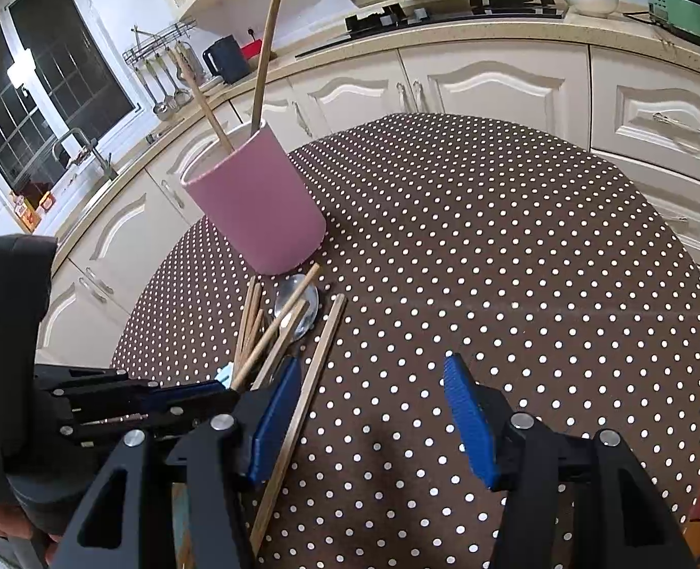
(1) how about the point at [383, 110], is it farther than 1700 mm from the camera
Return JSON.
Solution: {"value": false}
(2) Tell me the distance from the viewpoint to the point at [224, 418]. (in mm) Return JSON.
Solution: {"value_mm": 78}
(3) Estimate the distance between the camera and the single chopstick seen at [315, 370]. (in mm) Return JSON.
Solution: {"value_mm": 184}
(4) the point at [265, 110] further than 1300 mm from cam
Return JSON.
Solution: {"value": false}
(5) Looking at this photo, is the point at [596, 340] farther from the camera than the point at [342, 262]? Return JSON.
Solution: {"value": false}
(6) Camera distance of the point at [493, 101] in mm? Return JSON.
Solution: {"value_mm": 514}
(7) Please report the distance between the lens and the point at [472, 415]. (in mm) Return JSON.
Solution: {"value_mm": 83}
